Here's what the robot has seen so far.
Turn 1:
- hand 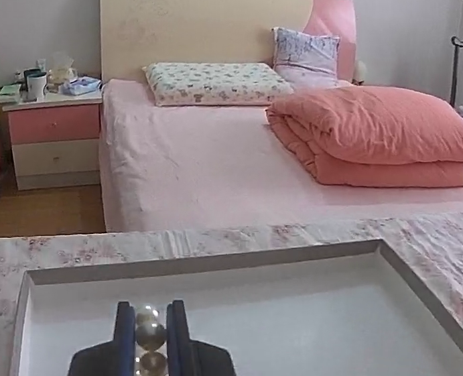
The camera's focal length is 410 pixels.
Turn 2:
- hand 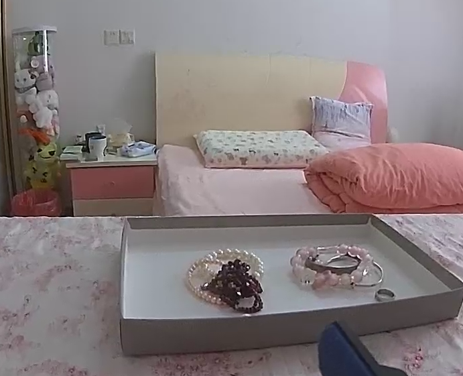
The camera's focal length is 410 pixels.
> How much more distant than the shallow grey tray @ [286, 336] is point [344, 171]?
1.14 m
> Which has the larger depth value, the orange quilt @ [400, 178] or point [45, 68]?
point [45, 68]
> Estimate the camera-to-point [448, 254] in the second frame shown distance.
0.50 m
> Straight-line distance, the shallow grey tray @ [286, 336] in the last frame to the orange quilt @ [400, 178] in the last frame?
1.18 m
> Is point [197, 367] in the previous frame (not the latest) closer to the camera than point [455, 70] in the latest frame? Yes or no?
yes
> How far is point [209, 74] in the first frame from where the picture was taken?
1.91 m
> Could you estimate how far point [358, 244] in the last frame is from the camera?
0.51 m
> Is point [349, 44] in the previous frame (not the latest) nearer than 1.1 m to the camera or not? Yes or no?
no
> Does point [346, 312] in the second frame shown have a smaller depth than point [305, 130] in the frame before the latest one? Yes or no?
yes
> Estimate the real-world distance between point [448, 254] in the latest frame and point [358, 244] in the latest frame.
0.14 m
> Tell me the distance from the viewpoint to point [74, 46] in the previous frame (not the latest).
1.94 m
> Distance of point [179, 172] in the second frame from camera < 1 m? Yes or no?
no
